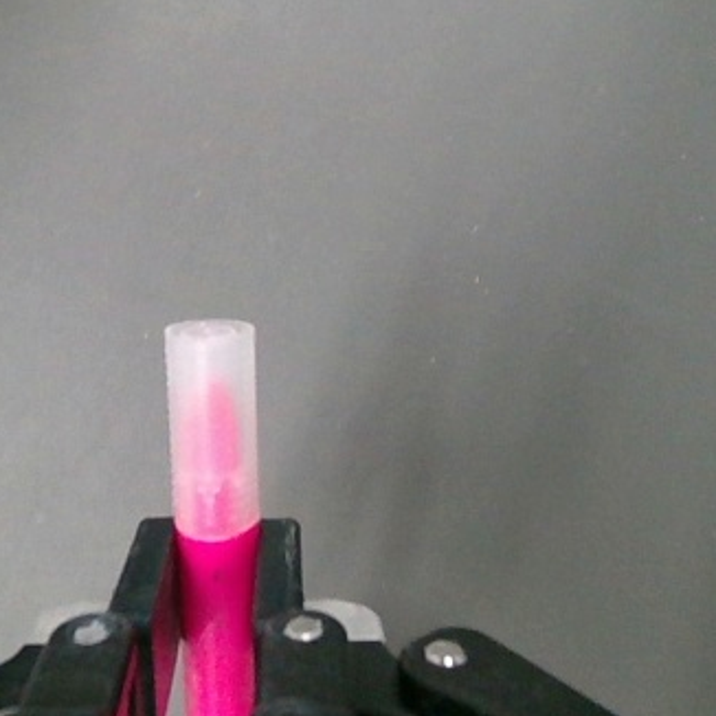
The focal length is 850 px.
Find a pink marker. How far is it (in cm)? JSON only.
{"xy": [207, 352], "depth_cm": 13.9}
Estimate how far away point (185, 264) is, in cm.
44.7
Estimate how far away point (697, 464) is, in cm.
45.4
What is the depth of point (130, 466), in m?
0.425
